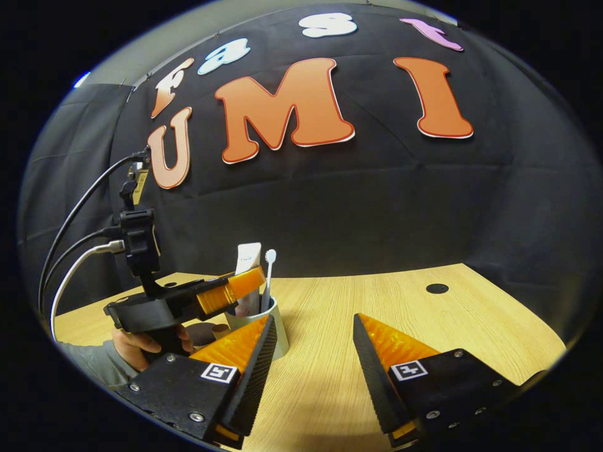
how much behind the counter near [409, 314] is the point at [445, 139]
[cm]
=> 4.5
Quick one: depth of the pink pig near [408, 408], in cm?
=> pink pig not visible
